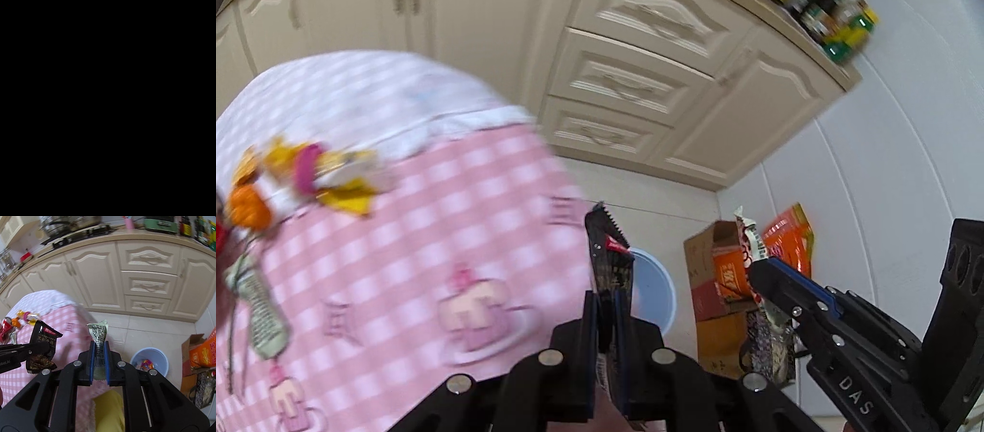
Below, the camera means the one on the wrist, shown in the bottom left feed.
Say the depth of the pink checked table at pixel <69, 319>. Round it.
23 cm
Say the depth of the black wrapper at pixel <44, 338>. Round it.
15 cm
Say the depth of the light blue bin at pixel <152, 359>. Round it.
70 cm
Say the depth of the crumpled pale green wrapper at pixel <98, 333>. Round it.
13 cm
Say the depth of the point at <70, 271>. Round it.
73 cm
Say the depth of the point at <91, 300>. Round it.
101 cm
